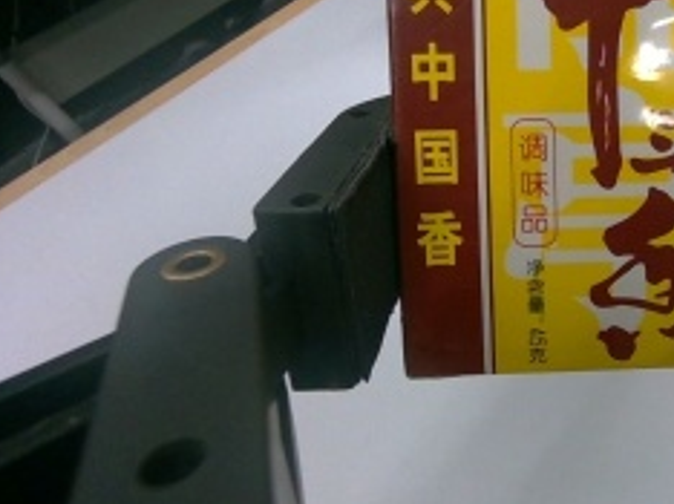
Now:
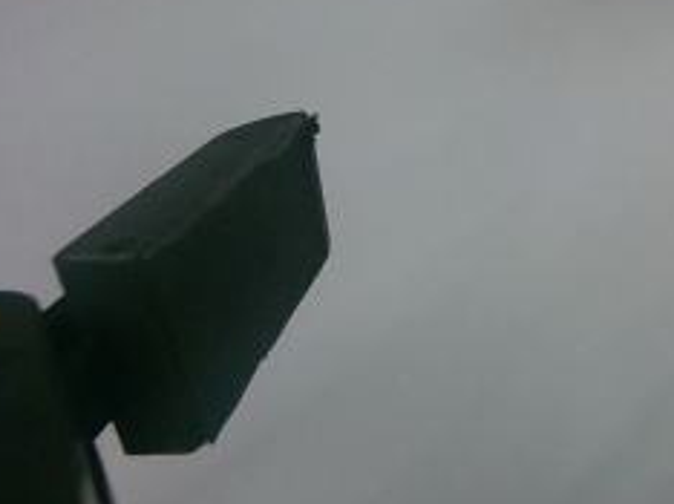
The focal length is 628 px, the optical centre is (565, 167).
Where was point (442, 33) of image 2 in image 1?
hidden
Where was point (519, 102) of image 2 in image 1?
hidden
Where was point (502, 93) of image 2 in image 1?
hidden
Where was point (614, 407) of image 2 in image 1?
out of view
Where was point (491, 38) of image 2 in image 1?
hidden
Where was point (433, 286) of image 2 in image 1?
out of view
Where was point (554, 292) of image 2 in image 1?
out of view
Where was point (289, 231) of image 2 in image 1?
on the gripper
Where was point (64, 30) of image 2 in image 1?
out of view
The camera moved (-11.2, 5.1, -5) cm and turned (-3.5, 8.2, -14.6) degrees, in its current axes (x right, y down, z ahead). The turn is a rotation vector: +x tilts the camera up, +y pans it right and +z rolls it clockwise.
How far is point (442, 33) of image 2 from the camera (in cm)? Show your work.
In image 1: hidden, so can't triangulate
Estimated depth: about 31.8 cm
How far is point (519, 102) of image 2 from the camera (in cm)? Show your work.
In image 1: hidden, so can't triangulate
Estimated depth: about 28.5 cm
